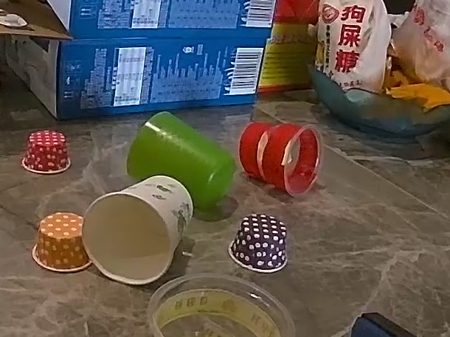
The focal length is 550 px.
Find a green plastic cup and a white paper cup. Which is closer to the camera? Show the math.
Green plastic cup: pixel (165, 146), depth ≈ 50.2 cm
White paper cup: pixel (133, 229), depth ≈ 39.6 cm
Depths: 39.6 < 50.2
Closer: white paper cup
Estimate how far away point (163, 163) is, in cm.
50.4
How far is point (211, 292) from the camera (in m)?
0.310
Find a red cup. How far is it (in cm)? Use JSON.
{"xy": [46, 153], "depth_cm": 54.6}
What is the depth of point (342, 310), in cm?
41.1
